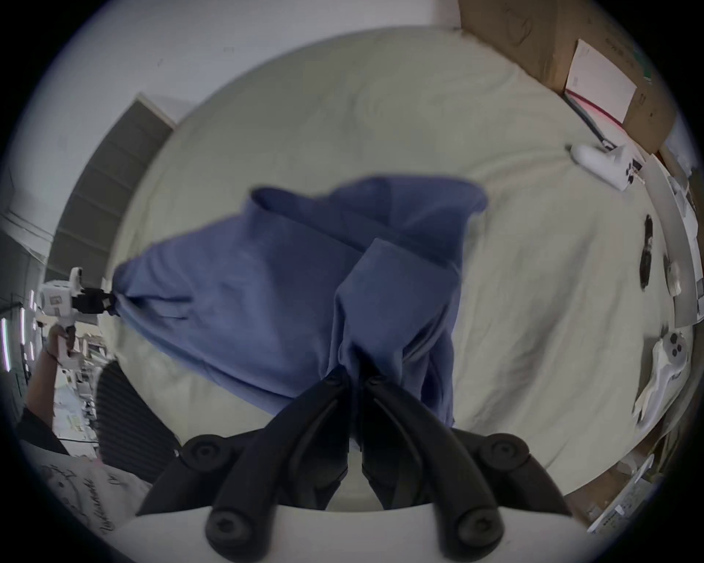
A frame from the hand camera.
- Give the depth of point (502, 184) relative to the camera. In inches, please.
- Approximately 5.0in
- Give an estimate of the distance between point (274, 170) and point (298, 161). In inches, please.
- Approximately 1.1in
- What's the camera's distance to point (466, 165) in inches?
- Approximately 5.4in
- In this photo, does point (298, 161) lie less than 5in from the point the shot was taken from?
- No
- Measure the straight-line distance from point (502, 184) to point (231, 206). In inches, please.
- Approximately 10.3in
- I'd like the distance from the camera to point (231, 206). In inches, please.
- Approximately 7.6in
